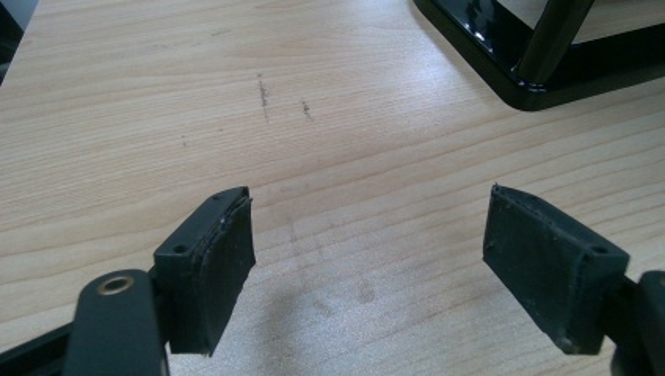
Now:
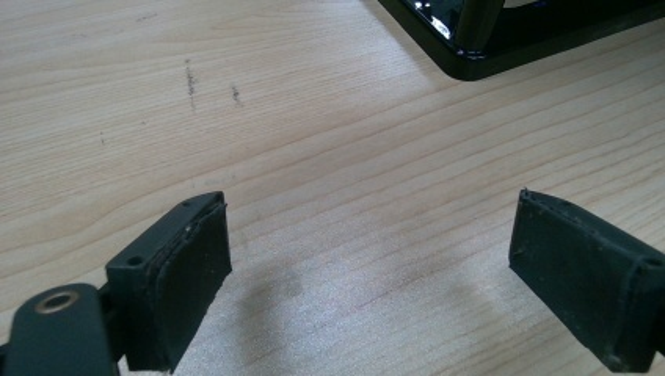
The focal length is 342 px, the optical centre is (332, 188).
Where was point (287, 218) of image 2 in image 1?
[359, 228]
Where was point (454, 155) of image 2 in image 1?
[515, 181]
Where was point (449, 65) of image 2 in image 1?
[509, 95]
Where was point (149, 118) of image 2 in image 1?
[226, 125]
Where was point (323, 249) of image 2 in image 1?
[393, 260]
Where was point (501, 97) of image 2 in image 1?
[560, 129]
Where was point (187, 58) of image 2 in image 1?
[259, 73]
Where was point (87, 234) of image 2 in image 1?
[173, 228]
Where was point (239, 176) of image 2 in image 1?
[311, 185]
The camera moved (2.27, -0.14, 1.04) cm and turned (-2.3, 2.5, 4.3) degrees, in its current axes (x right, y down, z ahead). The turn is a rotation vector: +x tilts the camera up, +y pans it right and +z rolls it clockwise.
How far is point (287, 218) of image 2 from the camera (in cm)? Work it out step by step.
In image 1: (359, 228)
Lens distortion: small
Corrected for the turn = (359, 228) rotated by (2.3, -2.5, -4.3) degrees = (346, 213)
Shift in x = 346 - 287 = 59 px
Pixels from centre = 346 - 332 = 14 px
Depth = (focal length · move right - pixels from centre · move ahead) / shift = (342 · 2.27 - 14 · 1.04) / 59 = (776.34 - 14.56) / 59 = 761.78 / 59 = 12.9 cm
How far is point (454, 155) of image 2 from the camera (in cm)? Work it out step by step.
In image 1: (515, 181)
Lens distortion: small
Corrected for the turn = (515, 181) rotated by (2.3, -2.5, -4.3) degrees = (495, 155)
Shift in x = 495 - 454 = 41 px
Pixels from centre = 495 - 332 = 163 px
Depth = (focal length · move right - pixels from centre · move ahead) / shift = (342 · 2.27 - 163 · 1.04) / 41 = (776.34 - 169.52) / 41 = 606.82 / 41 = 14.8 cm
